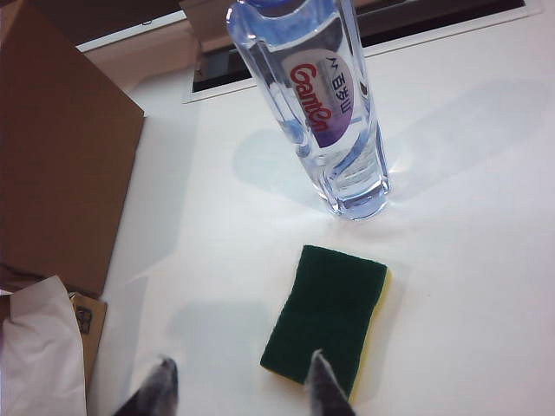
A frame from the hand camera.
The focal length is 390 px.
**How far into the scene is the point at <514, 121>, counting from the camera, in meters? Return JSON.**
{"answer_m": 0.341}

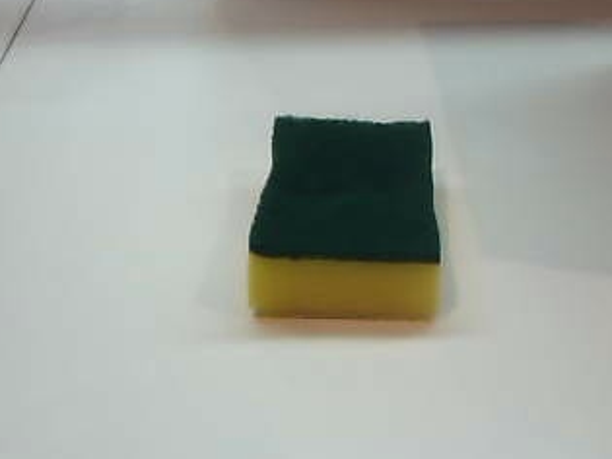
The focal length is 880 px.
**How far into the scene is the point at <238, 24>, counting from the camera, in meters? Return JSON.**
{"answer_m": 0.575}

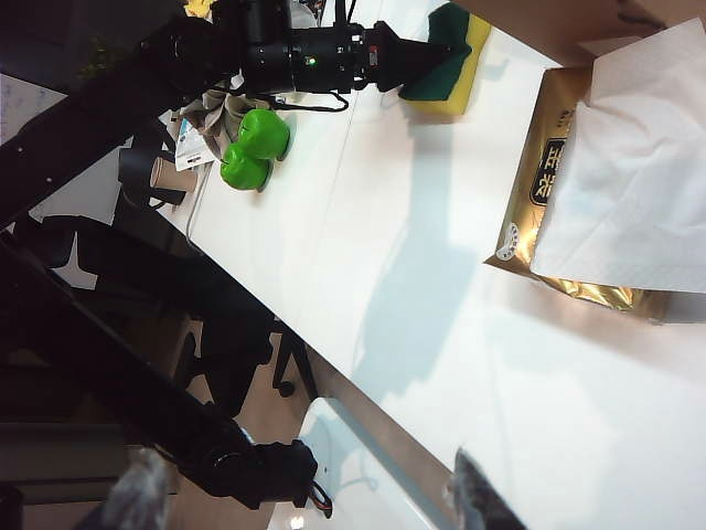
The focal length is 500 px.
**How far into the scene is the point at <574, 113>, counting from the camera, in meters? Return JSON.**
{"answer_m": 0.291}

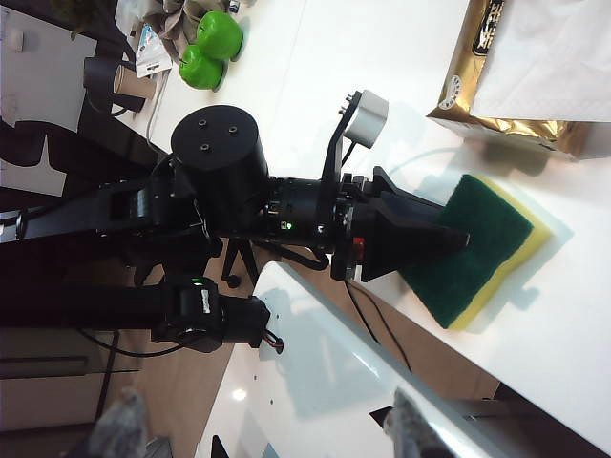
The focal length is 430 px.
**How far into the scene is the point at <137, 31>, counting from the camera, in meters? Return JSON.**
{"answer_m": 1.335}

